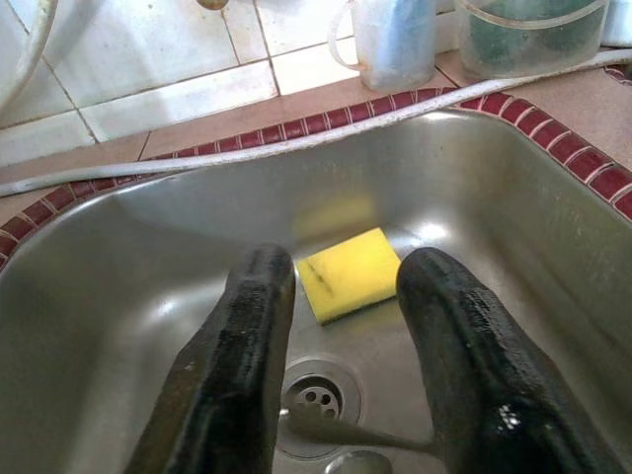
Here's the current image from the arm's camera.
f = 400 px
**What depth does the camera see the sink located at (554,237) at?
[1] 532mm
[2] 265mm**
2

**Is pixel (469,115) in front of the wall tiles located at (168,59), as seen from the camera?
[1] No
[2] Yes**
2

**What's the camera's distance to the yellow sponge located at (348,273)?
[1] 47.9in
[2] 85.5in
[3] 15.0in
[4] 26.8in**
3

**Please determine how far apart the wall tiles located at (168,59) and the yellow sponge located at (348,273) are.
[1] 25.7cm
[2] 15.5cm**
1

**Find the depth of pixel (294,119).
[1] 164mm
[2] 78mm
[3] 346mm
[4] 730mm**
3

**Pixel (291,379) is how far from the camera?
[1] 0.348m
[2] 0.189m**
1

